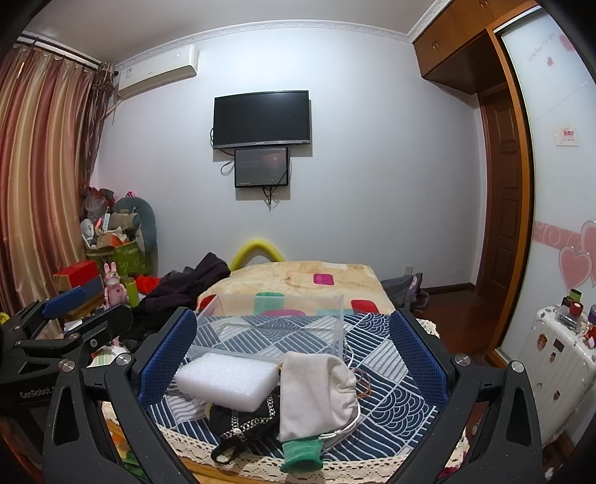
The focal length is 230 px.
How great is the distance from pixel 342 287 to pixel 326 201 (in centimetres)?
95.3

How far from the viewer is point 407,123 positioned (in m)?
1.524

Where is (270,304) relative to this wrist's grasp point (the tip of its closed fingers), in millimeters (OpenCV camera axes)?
(-42, 76, 317)

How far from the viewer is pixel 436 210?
169.3cm

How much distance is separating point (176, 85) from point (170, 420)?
2227mm

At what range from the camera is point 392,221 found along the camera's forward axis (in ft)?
5.660

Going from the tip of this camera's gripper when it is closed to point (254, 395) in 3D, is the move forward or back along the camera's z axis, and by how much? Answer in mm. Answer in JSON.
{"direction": "forward", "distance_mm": 69}

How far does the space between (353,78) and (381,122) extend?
1.445ft

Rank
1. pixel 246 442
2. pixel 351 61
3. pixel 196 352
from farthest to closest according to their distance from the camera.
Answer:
pixel 351 61 > pixel 196 352 > pixel 246 442

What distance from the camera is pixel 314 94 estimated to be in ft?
4.892

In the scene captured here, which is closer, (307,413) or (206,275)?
(307,413)

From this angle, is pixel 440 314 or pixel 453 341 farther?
pixel 440 314

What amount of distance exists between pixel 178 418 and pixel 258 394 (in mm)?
156

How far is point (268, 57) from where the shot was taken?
140.5 centimetres

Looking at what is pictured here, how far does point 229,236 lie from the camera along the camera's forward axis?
5.806 feet

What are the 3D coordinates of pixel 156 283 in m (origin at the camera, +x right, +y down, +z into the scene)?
(-0.755, 0.204, 1.122)

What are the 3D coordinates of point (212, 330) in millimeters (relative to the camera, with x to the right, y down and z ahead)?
(-169, 177, 449)

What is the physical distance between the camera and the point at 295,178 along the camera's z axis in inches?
65.24

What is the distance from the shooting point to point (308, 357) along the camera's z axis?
236 millimetres

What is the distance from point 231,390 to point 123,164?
2.238 m

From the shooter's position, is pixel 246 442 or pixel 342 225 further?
pixel 342 225

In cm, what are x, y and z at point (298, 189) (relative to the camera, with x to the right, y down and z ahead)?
(5.5, -42.9, 167.7)

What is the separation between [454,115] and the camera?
4.820 feet

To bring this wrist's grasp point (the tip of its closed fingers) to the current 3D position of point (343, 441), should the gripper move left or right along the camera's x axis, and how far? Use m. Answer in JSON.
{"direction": "right", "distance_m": 0.062}

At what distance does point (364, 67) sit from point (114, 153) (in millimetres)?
2382

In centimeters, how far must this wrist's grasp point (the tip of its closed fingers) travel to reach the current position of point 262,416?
16.2

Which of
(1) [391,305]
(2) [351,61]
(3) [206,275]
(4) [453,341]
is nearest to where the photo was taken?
(1) [391,305]
